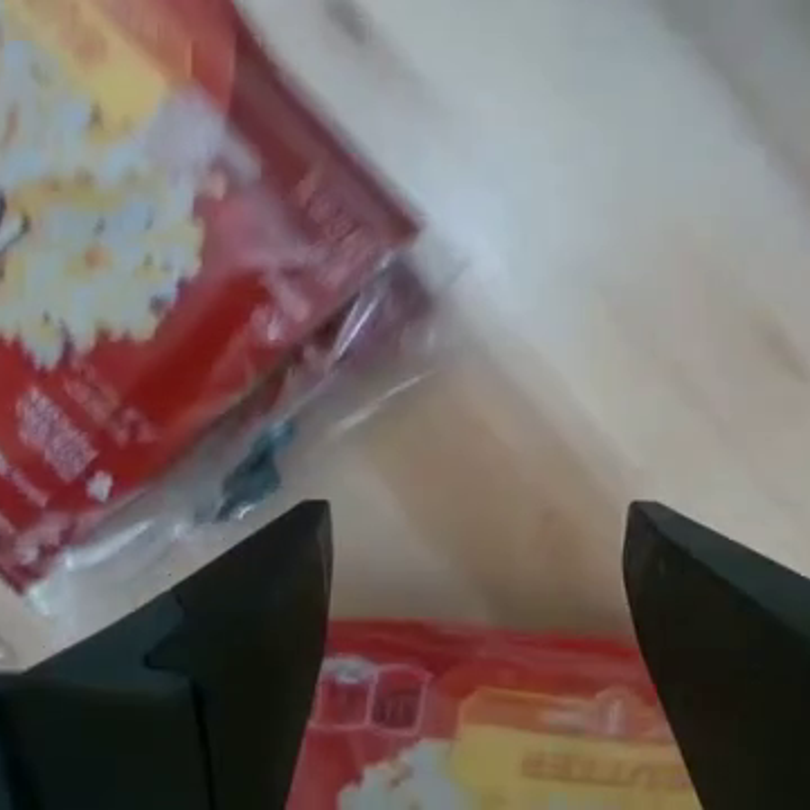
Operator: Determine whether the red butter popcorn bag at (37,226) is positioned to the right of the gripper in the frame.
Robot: No.
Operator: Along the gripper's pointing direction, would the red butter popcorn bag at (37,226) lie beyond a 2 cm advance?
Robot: Yes.
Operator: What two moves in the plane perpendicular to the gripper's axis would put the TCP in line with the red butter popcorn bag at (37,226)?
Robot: Left 7.9 cm / up 4.1 cm.
